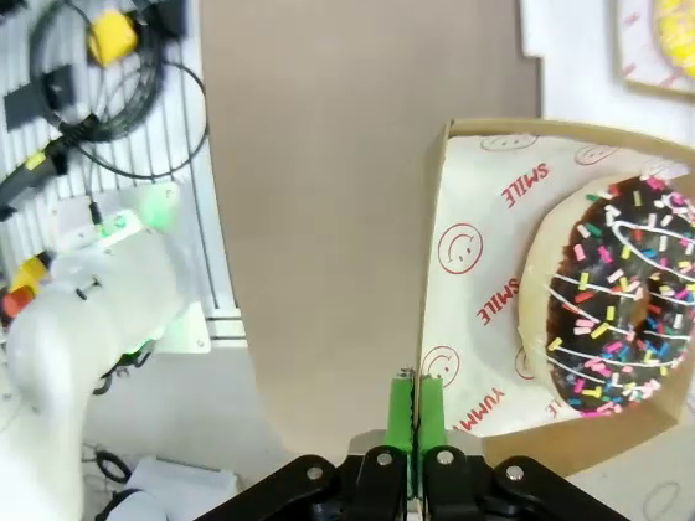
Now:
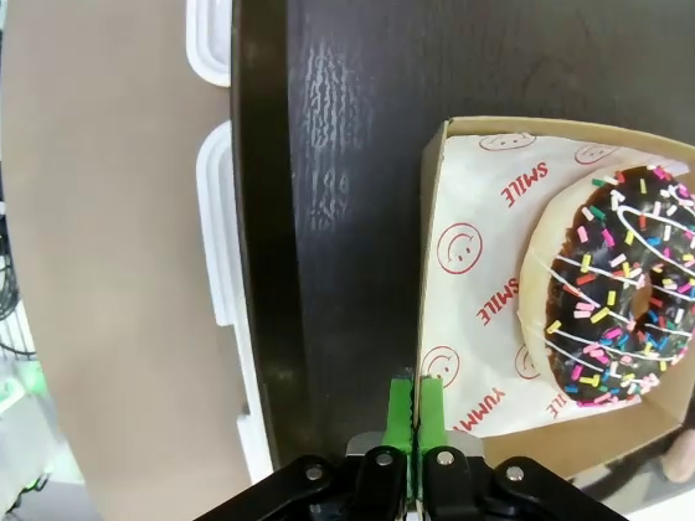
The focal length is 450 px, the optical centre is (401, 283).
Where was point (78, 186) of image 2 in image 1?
out of view
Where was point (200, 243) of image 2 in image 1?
out of view
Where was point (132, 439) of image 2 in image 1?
[341, 236]
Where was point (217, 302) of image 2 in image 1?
[527, 27]
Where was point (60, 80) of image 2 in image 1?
out of view
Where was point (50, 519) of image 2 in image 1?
[116, 439]
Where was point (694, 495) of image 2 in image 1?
out of view
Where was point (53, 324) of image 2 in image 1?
[253, 71]
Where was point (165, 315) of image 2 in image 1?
[437, 52]
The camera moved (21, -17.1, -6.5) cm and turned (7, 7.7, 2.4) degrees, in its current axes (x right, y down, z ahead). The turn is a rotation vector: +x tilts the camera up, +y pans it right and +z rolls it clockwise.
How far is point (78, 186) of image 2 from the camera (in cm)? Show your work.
In image 1: out of view, so can't triangulate
Depth by eye ≈ 35.7 cm
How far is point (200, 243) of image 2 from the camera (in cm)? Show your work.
In image 1: out of view, so can't triangulate
Depth by eye ≈ 39.0 cm
